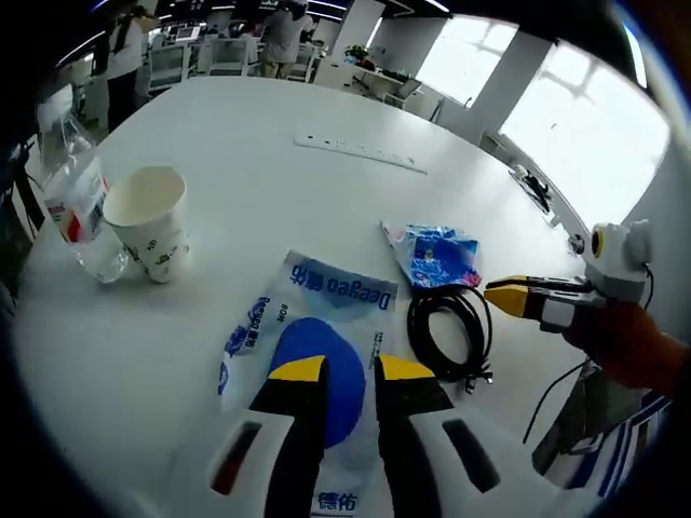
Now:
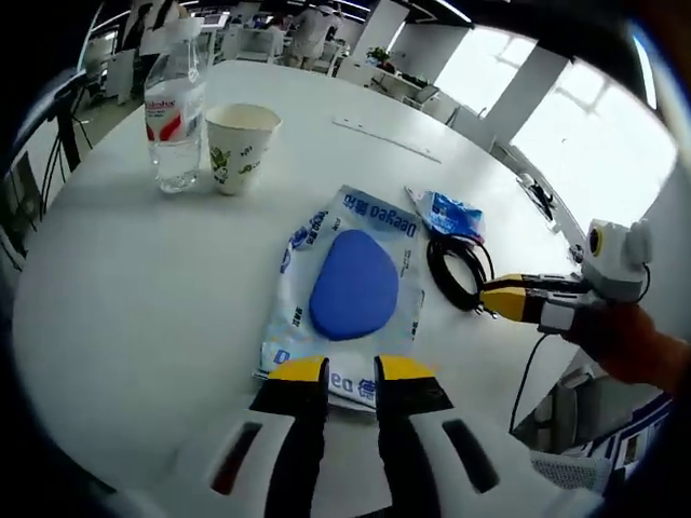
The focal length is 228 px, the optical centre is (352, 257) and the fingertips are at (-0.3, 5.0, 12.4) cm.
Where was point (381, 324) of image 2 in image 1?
[343, 434]
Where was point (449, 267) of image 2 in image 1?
[435, 336]
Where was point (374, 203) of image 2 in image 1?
[330, 274]
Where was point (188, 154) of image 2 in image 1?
[108, 241]
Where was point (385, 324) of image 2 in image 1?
[350, 431]
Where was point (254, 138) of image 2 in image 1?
[155, 228]
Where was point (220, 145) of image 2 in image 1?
[126, 241]
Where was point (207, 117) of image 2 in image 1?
[105, 207]
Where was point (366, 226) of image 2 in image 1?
[322, 305]
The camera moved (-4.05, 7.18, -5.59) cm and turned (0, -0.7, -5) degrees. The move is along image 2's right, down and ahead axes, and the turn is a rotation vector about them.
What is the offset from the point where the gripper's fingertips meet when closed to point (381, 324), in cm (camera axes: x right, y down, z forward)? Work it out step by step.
Same point in image 1: (343, 434)
Lens distortion: too large to triangulate
Depth ≈ 18.3 cm
Right of the camera ≈ 2.5 cm
Down from the camera ≈ 5.6 cm
Offset = (right, down, depth) - fingertips = (2.5, 5.6, 18.3) - (-0.3, 5.0, 12.4) = (2.8, 0.6, 5.9) cm
Is that point where the fingertips would close? no
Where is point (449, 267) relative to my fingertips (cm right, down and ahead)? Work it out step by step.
Same point in image 1: (435, 336)
Lens distortion: small
Corrected for the turn = (435, 336) rotated by (0, 0.7, 5) degrees = (431, 343)
Parallax in y = 343 - 267 = 76 px
Pixels from centre = 343 - 257 = 86 px
Depth = (focal length * move down - pixels from centre * move ahead) / parallax = (228 * 7.18 - 86 * (-5.59)) / 76 = (1637.04 - (-480.74)) / 76 = 2117.78 / 76 = 27.9 cm
Right of the camera ≈ 12.8 cm
Down from the camera ≈ 1.3 cm
Offset = (right, down, depth) - fingertips = (12.8, 1.3, 27.9) - (-0.3, 5.0, 12.4) = (13.1, -3.7, 15.5) cm
Is that point where the fingertips would close? no
